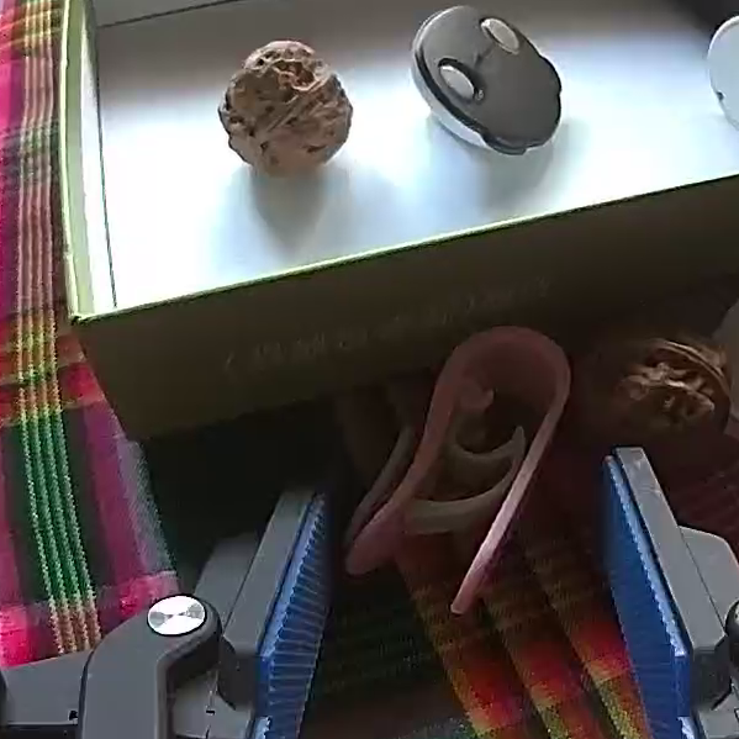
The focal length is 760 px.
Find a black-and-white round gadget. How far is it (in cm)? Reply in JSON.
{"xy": [485, 80], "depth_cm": 17.2}
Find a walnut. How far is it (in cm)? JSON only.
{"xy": [285, 105], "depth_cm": 15.2}
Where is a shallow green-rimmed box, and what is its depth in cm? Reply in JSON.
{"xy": [510, 302], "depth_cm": 13.5}
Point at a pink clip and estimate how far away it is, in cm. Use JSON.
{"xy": [473, 463], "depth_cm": 12.1}
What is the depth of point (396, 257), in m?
0.113
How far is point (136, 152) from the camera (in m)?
0.170
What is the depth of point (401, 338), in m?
0.131
